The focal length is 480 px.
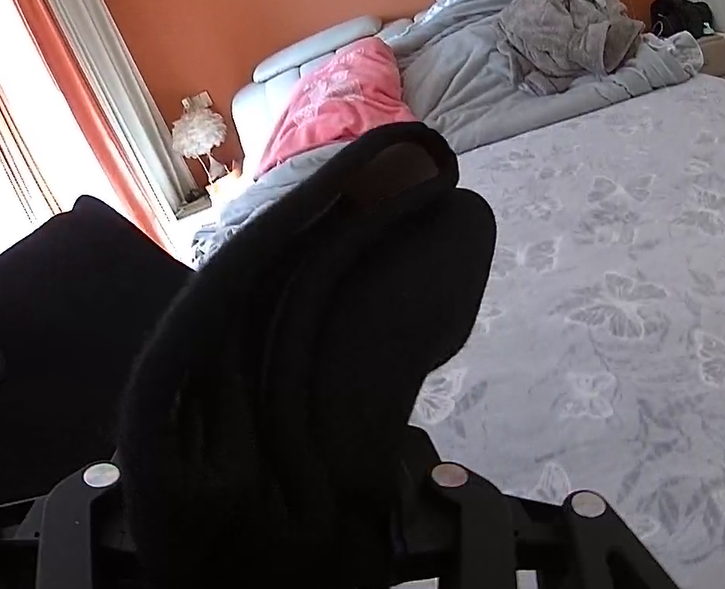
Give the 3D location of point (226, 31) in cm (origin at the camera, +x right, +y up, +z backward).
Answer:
(-64.0, 132.3, -205.5)

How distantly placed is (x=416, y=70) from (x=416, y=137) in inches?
64.91

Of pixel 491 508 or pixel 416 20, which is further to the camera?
pixel 416 20

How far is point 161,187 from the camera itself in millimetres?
2236

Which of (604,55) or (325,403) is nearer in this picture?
(325,403)

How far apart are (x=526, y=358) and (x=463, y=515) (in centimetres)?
47.6

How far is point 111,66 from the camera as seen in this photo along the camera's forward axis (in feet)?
6.590

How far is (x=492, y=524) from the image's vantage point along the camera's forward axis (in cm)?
7.0

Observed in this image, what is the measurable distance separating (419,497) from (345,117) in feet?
4.715

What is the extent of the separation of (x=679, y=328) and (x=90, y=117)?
219.5 centimetres

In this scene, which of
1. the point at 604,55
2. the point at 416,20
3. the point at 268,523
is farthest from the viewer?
the point at 416,20

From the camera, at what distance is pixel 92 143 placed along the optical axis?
1.801 meters

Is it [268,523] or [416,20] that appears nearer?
[268,523]

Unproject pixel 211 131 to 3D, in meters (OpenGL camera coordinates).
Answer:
(-0.738, 0.817, -2.186)

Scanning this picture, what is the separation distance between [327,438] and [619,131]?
116.4cm

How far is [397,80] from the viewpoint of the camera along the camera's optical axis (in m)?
1.439

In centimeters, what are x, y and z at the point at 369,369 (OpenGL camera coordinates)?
(0.1, -1.3, -8.2)

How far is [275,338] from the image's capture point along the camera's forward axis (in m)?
0.076

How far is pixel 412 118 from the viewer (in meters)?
1.380

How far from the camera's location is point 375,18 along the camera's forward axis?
6.075ft

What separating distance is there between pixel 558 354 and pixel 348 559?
0.477 metres

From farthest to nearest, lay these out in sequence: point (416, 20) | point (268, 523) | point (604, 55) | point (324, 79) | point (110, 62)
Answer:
point (110, 62), point (416, 20), point (324, 79), point (604, 55), point (268, 523)

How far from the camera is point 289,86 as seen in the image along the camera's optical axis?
1.870m
